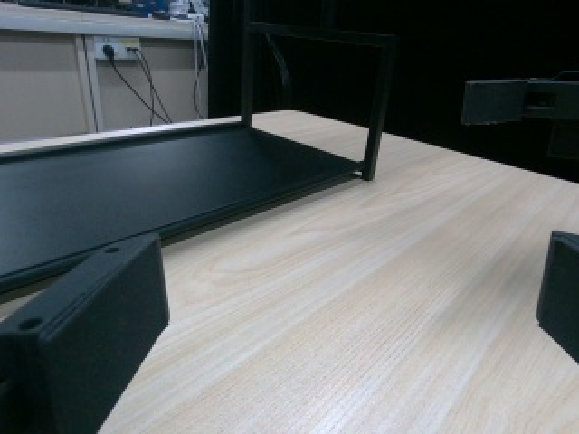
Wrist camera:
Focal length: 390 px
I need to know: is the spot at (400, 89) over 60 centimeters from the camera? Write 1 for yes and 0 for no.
1
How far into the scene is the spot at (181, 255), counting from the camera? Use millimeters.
245 millimeters
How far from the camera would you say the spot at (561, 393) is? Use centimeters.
16.1 centimeters
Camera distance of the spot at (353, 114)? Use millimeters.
1273 millimeters
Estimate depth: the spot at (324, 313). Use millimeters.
202 millimeters
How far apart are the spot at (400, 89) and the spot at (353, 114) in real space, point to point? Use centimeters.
21.6 centimeters
